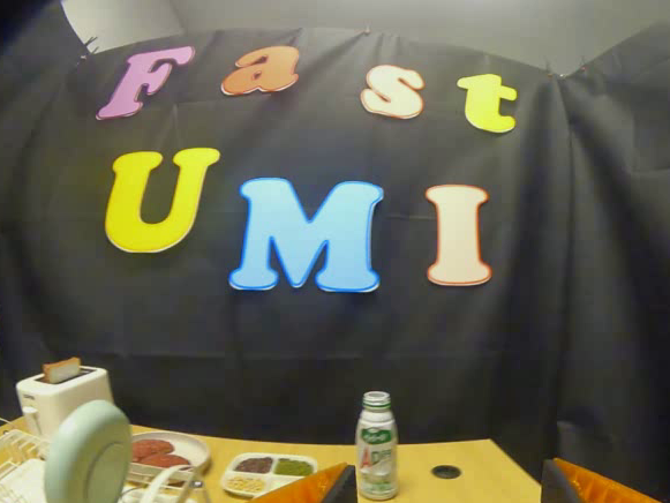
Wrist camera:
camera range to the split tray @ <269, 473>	19.8 inches
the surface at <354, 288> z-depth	34.9 inches
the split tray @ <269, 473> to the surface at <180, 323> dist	18.5 inches
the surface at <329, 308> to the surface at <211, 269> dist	12.1 inches
